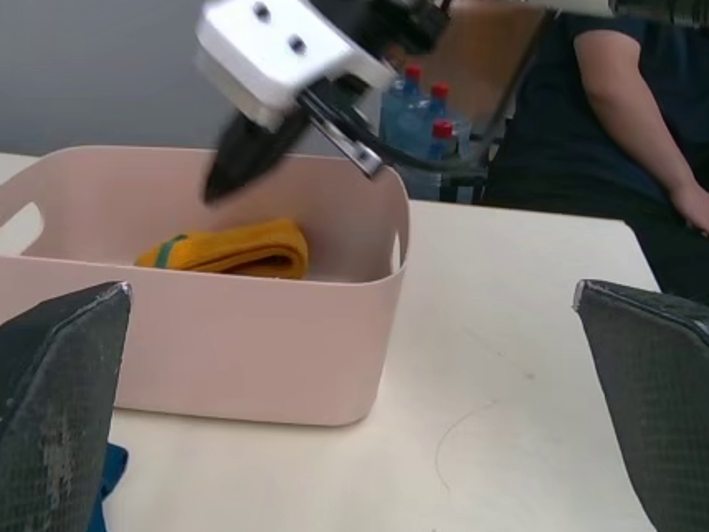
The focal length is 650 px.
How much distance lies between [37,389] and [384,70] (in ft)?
0.839

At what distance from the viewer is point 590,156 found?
1.124m

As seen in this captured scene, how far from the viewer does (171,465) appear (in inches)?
12.45

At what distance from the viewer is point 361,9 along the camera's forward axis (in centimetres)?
28.4

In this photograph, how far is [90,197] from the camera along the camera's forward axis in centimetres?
44.1

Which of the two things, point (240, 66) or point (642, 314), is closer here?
point (642, 314)

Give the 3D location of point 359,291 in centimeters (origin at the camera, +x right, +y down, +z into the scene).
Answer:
(0.1, 1.1, 28.9)

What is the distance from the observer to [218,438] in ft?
1.094

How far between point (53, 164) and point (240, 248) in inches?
5.71

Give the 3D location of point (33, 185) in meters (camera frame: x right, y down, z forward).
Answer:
(-0.207, -0.052, 0.402)

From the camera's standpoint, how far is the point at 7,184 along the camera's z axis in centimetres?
37.3

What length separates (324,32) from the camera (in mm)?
260

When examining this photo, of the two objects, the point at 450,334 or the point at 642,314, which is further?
the point at 450,334

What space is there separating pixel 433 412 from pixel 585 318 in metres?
0.270

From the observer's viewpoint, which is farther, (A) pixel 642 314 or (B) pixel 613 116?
(B) pixel 613 116

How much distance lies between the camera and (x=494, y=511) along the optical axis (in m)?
0.310

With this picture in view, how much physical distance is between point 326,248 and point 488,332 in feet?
0.398

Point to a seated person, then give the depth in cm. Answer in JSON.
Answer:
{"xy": [628, 93], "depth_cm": 105.1}

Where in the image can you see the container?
(184, 324)
